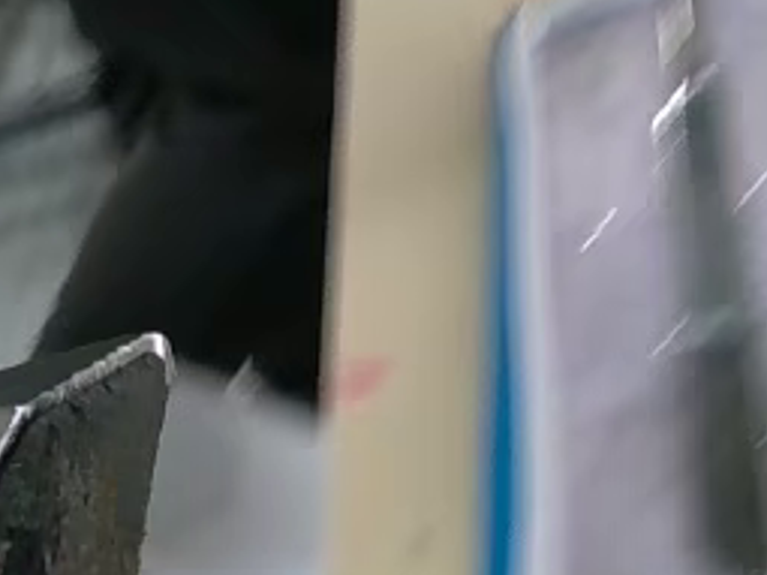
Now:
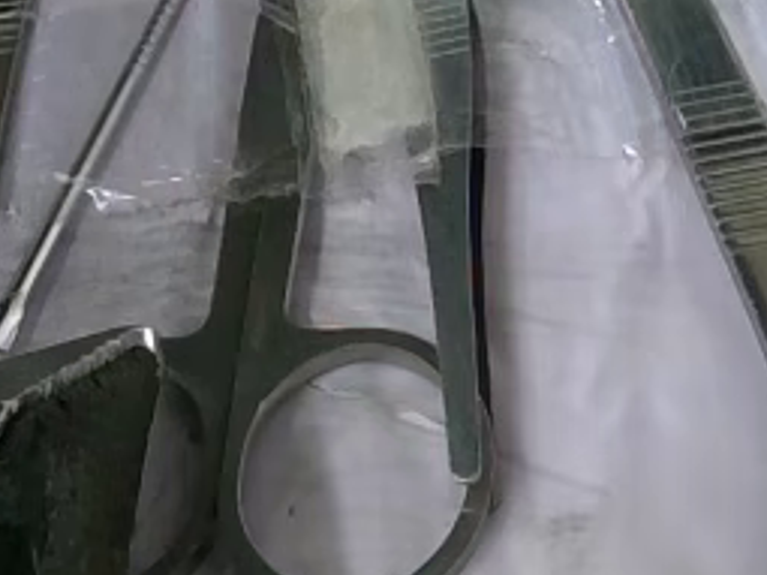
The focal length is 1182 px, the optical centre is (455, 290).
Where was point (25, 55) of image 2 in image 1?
[735, 252]
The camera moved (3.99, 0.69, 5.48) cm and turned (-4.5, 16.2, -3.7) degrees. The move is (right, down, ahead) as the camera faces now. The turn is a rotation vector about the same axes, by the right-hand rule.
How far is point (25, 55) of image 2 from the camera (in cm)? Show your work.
In image 1: (735, 252)
Lens distortion: small
Without the rotation = (735, 252) rotated by (4.5, -16.2, 3.7) degrees = (401, 167)
Disparity in x = 401 − 25 = 376 px
Pixels from centre = 401 − 455 = -54 px
Depth = (focal length × move right − pixels from centre × move ahead) / disparity = (1182 × 3.99 − (-54) × 5.48) / 376 = (4716.18 − (-295.92)) / 376 = 5012.1 / 376 = 13.3 cm
